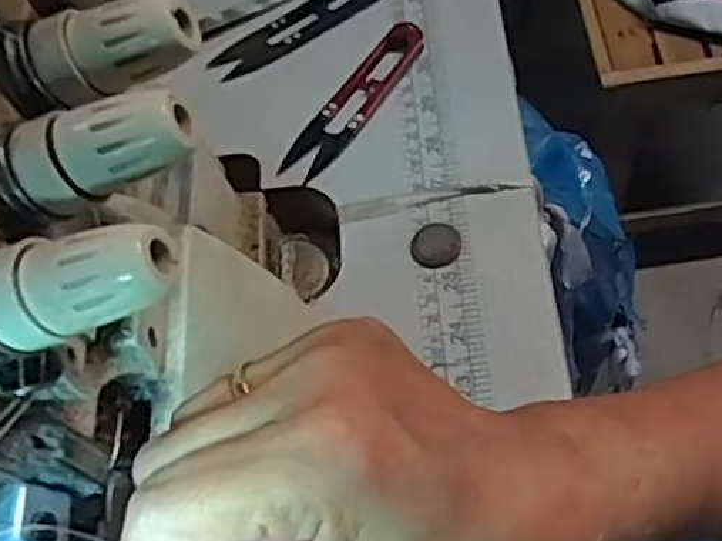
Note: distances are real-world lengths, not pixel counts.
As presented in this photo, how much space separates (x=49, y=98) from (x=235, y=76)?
0.23 meters

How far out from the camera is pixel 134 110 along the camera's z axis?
0.663 ft

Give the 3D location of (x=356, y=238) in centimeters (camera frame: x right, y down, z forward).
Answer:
(0.0, -1.4, 39.0)

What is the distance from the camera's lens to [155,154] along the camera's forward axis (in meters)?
0.20

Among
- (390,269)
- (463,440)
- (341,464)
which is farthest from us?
(390,269)

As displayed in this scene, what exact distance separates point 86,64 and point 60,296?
0.07 m

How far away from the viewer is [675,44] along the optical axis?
0.85 metres

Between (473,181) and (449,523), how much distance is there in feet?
0.74

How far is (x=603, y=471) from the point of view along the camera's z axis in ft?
0.72

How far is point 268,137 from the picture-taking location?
42.6cm

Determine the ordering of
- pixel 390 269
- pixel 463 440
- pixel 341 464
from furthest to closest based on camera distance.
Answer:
pixel 390 269
pixel 463 440
pixel 341 464

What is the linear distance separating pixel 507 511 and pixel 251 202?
0.23 meters

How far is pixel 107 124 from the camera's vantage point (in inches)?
7.95

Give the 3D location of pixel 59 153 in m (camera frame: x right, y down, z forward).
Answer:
(-0.064, -0.025, 0.205)

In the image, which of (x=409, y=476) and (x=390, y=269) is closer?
(x=409, y=476)

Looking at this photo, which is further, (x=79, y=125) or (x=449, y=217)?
(x=449, y=217)

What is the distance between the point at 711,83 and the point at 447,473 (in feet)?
2.58

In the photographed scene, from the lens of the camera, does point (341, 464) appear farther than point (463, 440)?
No

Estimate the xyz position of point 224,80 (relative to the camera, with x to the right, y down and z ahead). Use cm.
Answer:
(-6.4, -9.5, 45.2)

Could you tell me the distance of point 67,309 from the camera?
7.35 inches

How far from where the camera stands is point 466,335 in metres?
0.35

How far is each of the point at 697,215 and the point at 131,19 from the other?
1.00 metres

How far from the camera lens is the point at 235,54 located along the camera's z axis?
18.14 inches
